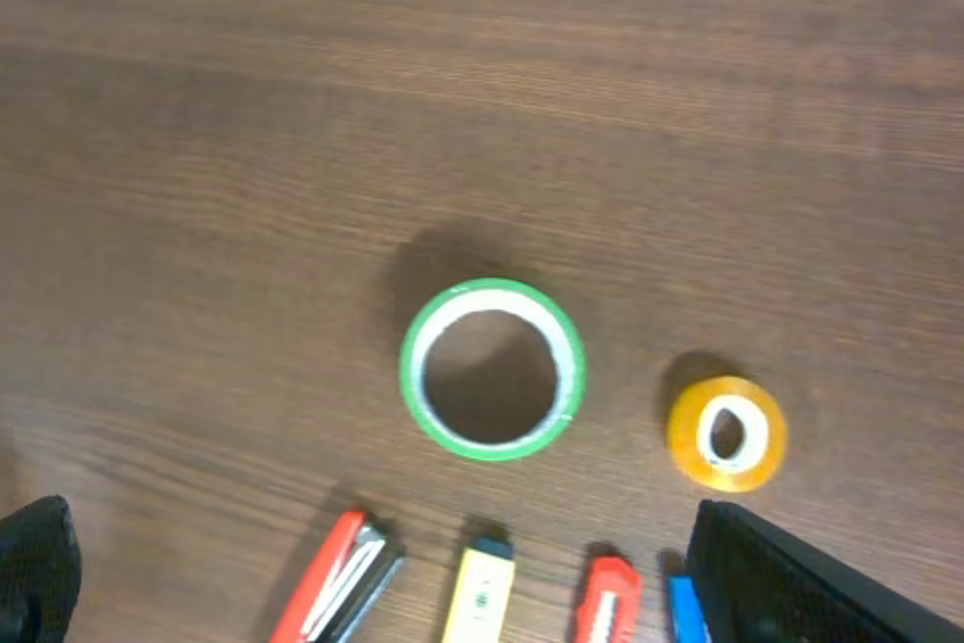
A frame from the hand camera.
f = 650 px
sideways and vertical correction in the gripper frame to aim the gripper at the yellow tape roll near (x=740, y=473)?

The alignment correction needed for the yellow tape roll near (x=740, y=473) in the end effector's frame is 17.5 cm right and 14.2 cm down.

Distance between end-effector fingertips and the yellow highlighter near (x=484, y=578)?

About 26.5 cm from the yellow highlighter near (x=484, y=578).

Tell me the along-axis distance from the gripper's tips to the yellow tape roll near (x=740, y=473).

About 18.4 cm, forward only.

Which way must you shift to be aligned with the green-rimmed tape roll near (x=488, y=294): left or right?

Right, as far as I can tell.

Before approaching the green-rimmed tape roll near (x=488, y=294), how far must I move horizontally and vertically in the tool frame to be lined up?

The gripper should go 4.8 cm right and 6.3 cm down.

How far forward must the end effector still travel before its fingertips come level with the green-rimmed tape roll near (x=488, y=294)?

Roughly 22.4 cm.

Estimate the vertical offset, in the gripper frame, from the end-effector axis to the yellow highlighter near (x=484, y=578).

In gripper coordinates, the vertical correction needed to align with the yellow highlighter near (x=484, y=578) is 19.8 cm down.

